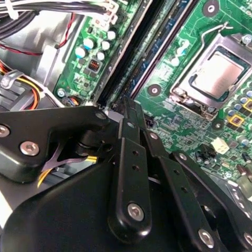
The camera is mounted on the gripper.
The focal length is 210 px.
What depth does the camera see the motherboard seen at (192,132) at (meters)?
About 0.215 m.
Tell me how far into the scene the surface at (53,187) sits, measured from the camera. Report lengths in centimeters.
About 6.9 cm from the camera.
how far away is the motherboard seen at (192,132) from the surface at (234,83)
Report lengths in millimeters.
About 59 mm, straight-line.
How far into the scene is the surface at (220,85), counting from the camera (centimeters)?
18.4 cm or so.
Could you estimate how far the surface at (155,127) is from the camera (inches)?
8.3 in.
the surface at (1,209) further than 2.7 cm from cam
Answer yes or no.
yes
